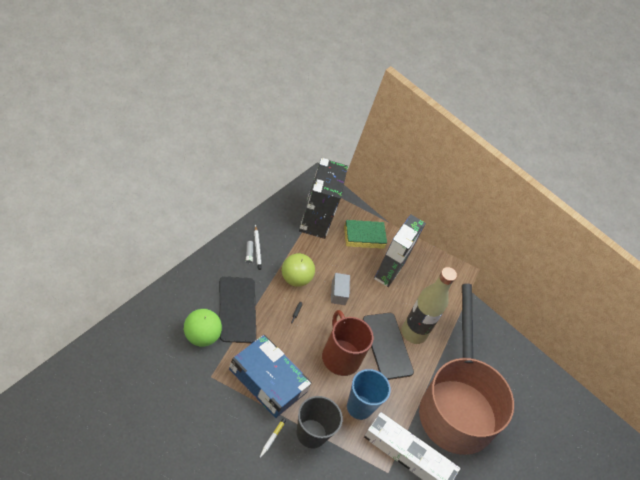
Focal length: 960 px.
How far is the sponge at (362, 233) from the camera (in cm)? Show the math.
True size ≈ 9.5 cm
Edges: (345, 232), (385, 235)
Apparent size = sqrt((385 - 345)^2 + (235 - 232)^2) = 40 px
Depth = focal length * true size / apparent size = 960 * 9.5 / 40 = 228.0 cm
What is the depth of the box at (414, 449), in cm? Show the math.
True size ≈ 5.8 cm
Edges: (403, 465), (420, 441)
Apparent size = sqrt((420 - 403)^2 + (465 - 441)^2) = 29 px
Depth = focal length * true size / apparent size = 960 * 5.8 / 29 = 192.0 cm
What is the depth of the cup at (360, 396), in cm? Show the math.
True size ≈ 9.7 cm
Edges: (348, 409), (383, 375)
Apparent size = sqrt((383 - 348)^2 + (409 - 375)^2) = 49 px
Depth = focal length * true size / apparent size = 960 * 9.7 / 49 = 190.0 cm
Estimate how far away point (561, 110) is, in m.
3.997
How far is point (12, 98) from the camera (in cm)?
339.9
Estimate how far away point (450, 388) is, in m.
2.009
